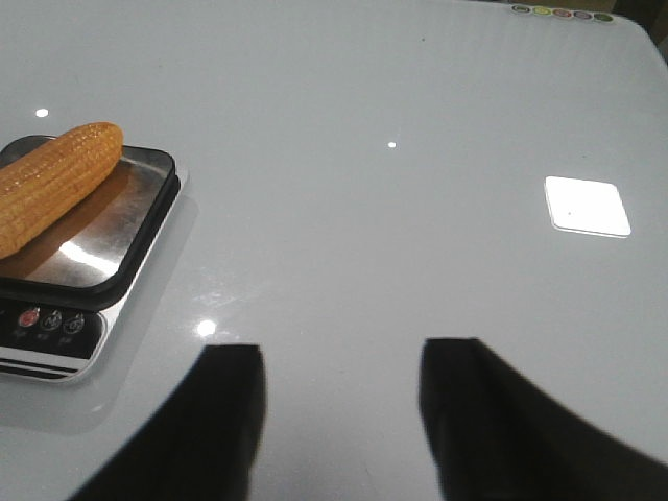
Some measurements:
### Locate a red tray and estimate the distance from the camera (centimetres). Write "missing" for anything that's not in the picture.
missing

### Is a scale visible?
yes

